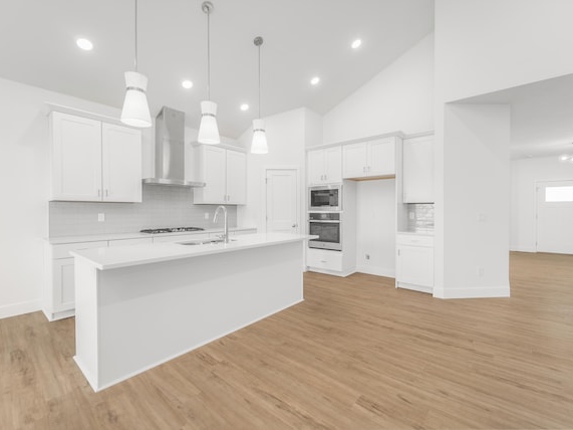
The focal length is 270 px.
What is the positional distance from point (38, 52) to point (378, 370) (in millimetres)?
4945

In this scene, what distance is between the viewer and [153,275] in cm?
223

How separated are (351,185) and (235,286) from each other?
11.0ft

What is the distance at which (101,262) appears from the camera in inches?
72.0

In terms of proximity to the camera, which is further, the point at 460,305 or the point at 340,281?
the point at 340,281

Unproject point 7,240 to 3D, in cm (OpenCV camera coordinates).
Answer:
(-351, 32, 332)

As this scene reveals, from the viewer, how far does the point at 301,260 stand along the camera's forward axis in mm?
3855

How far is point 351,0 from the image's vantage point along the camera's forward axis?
365cm

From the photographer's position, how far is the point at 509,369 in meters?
2.19

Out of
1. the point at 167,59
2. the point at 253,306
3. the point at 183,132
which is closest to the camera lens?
the point at 253,306

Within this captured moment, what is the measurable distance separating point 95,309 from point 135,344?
0.44 m

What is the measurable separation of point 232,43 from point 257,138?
1833 millimetres

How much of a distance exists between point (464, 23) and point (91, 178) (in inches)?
214

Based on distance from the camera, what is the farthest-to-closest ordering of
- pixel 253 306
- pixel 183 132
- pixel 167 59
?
1. pixel 183 132
2. pixel 167 59
3. pixel 253 306

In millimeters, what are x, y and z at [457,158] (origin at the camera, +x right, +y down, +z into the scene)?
(2487, -827, 3943)

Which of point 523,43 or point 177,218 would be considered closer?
point 523,43

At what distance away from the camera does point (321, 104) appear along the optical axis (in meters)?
5.64

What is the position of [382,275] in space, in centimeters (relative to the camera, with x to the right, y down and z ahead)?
(186, 118, 522)

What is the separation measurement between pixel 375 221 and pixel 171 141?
405 centimetres

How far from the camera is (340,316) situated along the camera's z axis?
129 inches

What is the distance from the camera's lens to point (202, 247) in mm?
2583

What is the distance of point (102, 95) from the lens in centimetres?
396

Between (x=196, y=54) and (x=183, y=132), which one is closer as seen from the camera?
(x=196, y=54)
